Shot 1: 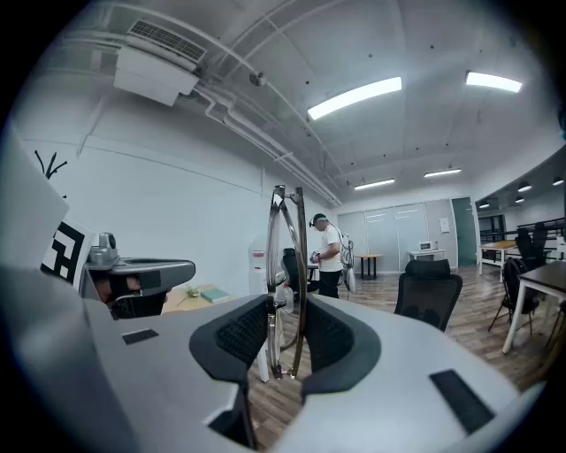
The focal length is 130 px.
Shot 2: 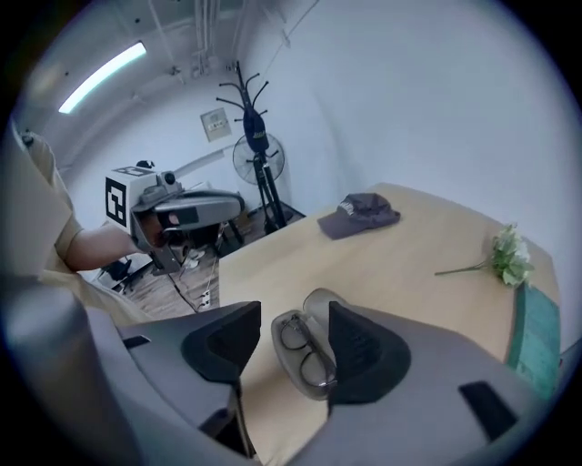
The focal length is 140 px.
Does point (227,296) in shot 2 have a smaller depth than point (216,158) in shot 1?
yep

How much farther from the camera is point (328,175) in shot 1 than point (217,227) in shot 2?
4.17 meters

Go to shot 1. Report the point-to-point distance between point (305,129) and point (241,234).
3.04 meters

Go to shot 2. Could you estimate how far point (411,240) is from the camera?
0.37 meters

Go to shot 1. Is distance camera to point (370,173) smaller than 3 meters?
nope

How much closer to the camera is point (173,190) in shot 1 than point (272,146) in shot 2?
0.38 meters

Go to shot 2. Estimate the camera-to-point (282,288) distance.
0.35 meters

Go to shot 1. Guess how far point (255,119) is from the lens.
2.28 meters

